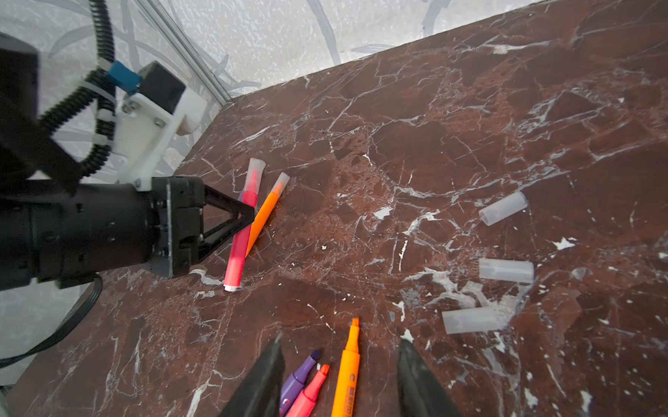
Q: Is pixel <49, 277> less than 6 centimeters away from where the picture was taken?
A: No.
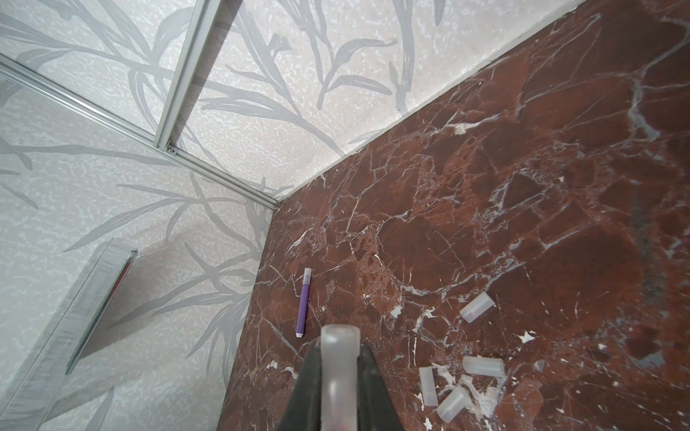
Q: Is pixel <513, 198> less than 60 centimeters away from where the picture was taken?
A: Yes.
